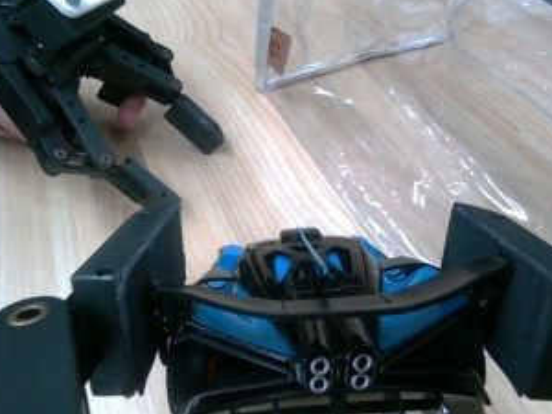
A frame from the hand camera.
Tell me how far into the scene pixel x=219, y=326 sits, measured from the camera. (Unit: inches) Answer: 3.0
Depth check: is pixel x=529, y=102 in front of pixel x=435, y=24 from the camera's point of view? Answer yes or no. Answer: yes
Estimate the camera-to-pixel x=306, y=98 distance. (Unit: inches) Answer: 12.7
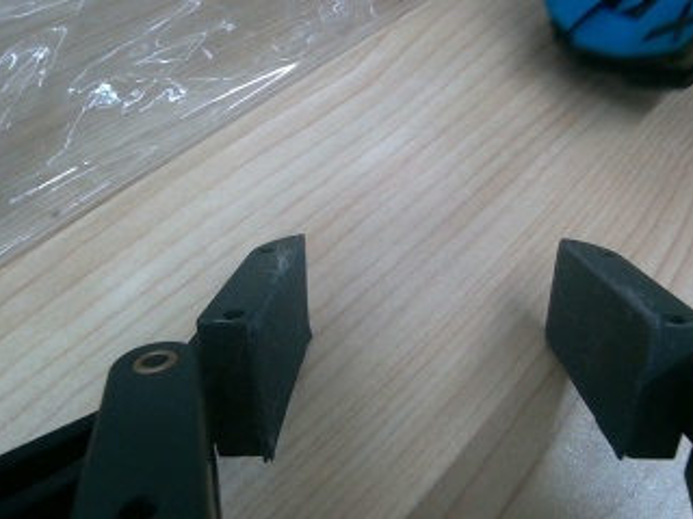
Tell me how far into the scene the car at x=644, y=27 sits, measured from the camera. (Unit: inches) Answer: 4.6
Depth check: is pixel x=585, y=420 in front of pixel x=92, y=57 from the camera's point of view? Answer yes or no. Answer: yes
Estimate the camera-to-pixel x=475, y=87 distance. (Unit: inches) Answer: 5.7
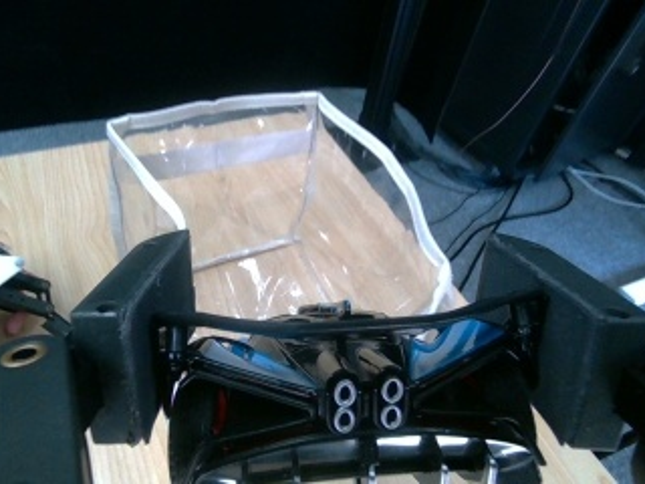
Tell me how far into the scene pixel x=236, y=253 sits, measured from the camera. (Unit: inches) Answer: 20.4
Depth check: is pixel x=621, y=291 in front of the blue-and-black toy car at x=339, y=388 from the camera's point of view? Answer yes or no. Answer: no
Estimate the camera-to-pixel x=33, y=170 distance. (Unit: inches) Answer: 22.4
